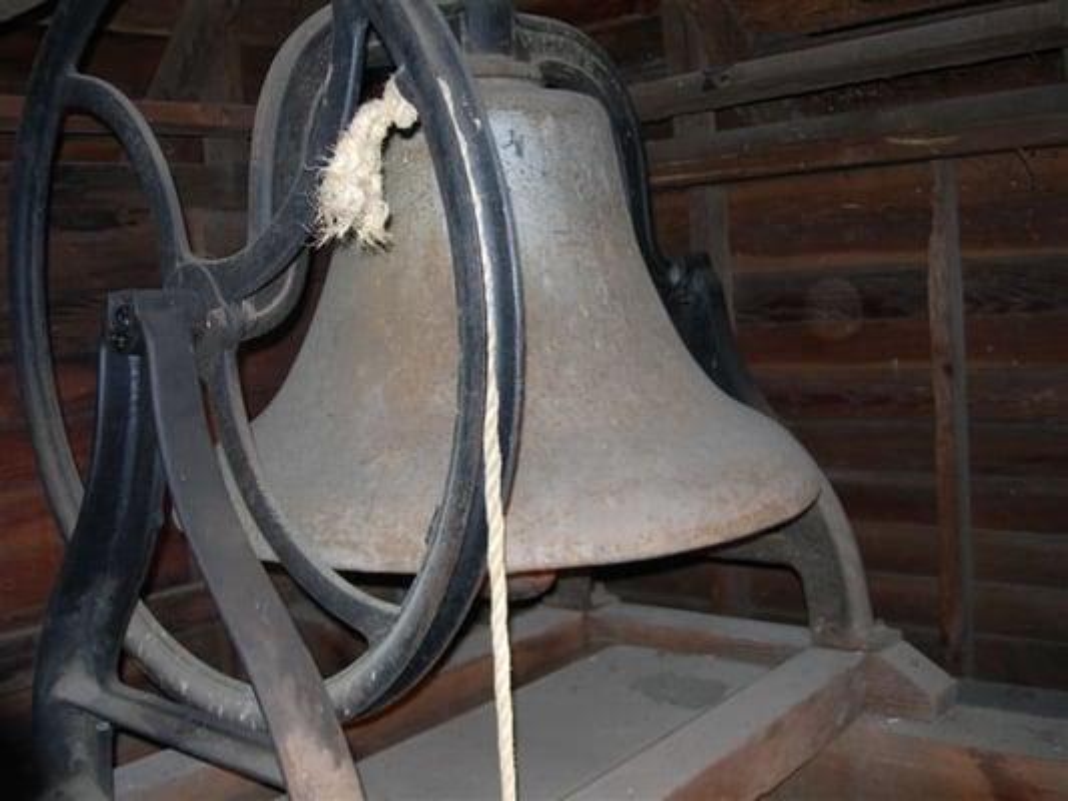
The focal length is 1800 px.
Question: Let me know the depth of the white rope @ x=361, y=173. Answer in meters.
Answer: 1.881 meters

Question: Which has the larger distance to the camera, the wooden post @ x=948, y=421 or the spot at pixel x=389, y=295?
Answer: The wooden post @ x=948, y=421

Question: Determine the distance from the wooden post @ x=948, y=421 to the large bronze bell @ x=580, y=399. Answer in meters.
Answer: 1.952 meters

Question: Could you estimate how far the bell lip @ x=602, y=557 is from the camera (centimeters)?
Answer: 195.9 centimeters

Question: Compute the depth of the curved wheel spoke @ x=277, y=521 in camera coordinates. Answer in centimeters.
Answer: 206.3 centimeters

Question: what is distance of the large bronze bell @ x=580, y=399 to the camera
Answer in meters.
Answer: 2.116 meters

